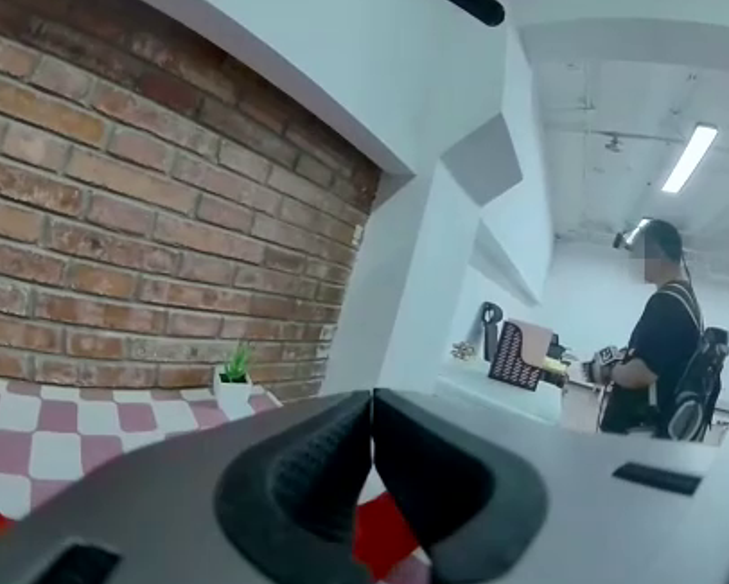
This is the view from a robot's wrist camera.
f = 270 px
Given the point at [509, 160] and the point at [541, 191], return the one closer to the camera.
Answer:
the point at [509, 160]
Between the point at [606, 124] and the point at [223, 407], how far is it?
Answer:
133.2 inches
the depth at the point at [223, 407]?
Answer:
20.0 inches
Tell me the distance from the viewpoint to the point at [606, 124].
Answer:
69.4 inches
What's the difference between how far the point at [354, 320] is and how far the point at [160, 277] is from the camera?
Answer:
14.4 inches
How much distance separates the camera from the point at [426, 103]?
Answer:
26.7 inches
